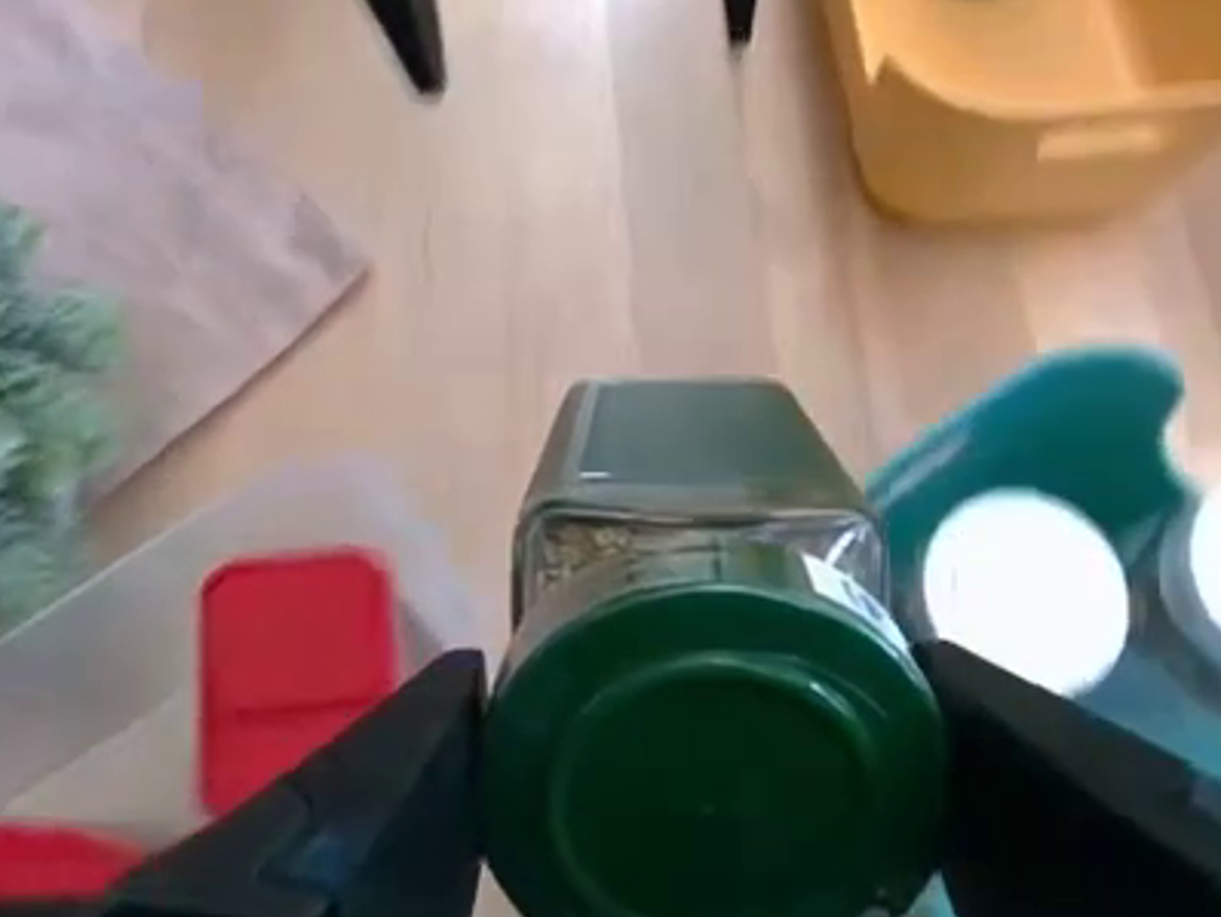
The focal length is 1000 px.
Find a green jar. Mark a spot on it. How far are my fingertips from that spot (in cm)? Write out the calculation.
Where the fingertips would meet: at (688, 695), depth ~ 10.9 cm
Green jar: at (710, 734), depth ~ 9.0 cm
Ahead = object depth - fingertip depth = 9.0 - 10.9 = -1.9 cm
Right of the fingertips ~ 0.0 cm
Down from the fingertips ~ 0.0 cm
Straight-line distance = sqrt(ahead**2 + right**2 + down**2) = sqrt((-1.9)**2 + 0.0**2 + 0.0**2) = 1.9 cm
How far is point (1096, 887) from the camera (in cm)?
6.8
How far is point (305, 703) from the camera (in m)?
0.24
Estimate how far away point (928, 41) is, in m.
0.40
